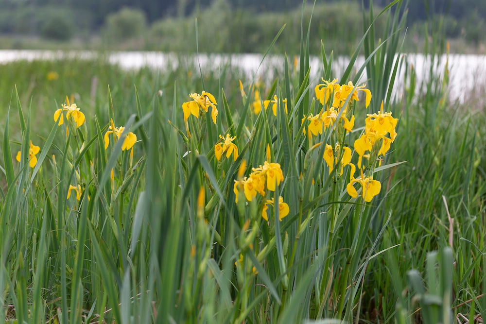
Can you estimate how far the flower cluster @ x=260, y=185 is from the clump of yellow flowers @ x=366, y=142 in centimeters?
36 cm
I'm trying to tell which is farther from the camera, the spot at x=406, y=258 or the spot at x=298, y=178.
the spot at x=406, y=258
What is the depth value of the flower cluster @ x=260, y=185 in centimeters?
154 cm
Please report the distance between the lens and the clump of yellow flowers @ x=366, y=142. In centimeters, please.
171 cm
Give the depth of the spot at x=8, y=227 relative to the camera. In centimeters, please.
178 cm
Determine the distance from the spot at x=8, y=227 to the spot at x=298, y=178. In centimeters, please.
84 cm
